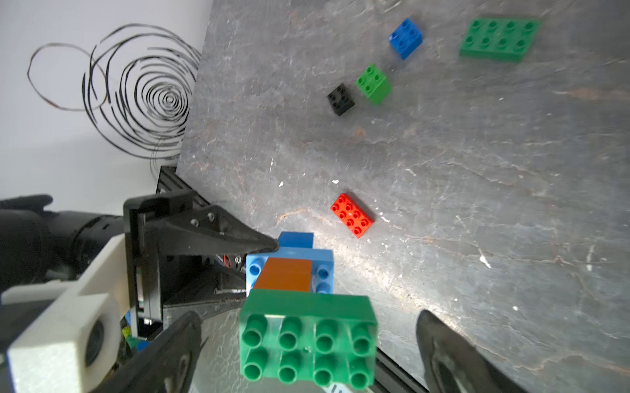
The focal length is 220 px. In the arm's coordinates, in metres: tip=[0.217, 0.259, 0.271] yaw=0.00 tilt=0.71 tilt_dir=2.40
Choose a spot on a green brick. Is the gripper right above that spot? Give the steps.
Green brick: at (307, 333)
Going straight down, the gripper lands at: (315, 316)
Offset right in the picture: about -0.004 m
Offset up in the picture: about -0.008 m
Picture right, in the arm's axes = (cos(yaw), sin(yaw)) = (cos(0.00), sin(0.00)) = (1.000, 0.000)
Picture up, in the arm's axes = (-sin(yaw), cos(yaw)) = (0.000, 1.000)
Move = offset right * picture right + offset up * picture up = -0.004 * (1.000, 0.000) + (-0.008) * (0.000, 1.000) = (-0.004, -0.008) m
Target = tip + move = (0.217, 0.259) + (-0.004, -0.008) = (0.213, 0.251) m
Distance to move = sqrt((-0.004)^2 + (-0.008)^2) = 0.009 m
Lined up (within 0.02 m)? 0.009 < 0.02, so yes
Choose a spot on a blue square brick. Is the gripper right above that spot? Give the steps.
Blue square brick: at (405, 38)
Going straight down, the gripper lands at: (315, 316)
Offset right in the picture: about -0.001 m
Offset up in the picture: about 0.247 m
Picture right, in the arm's axes = (cos(yaw), sin(yaw)) = (cos(0.00), sin(0.00)) = (1.000, 0.000)
Picture up, in the arm's axes = (-sin(yaw), cos(yaw)) = (0.000, 1.000)
Move = offset right * picture right + offset up * picture up = -0.001 * (1.000, 0.000) + 0.247 * (0.000, 1.000) = (-0.001, 0.247) m
Target = tip + move = (0.217, 0.259) + (-0.001, 0.247) = (0.216, 0.506) m
Distance to move = sqrt((-0.001)^2 + 0.247^2) = 0.247 m
Lined up (within 0.02 m)? 0.247 >= 0.02, so no
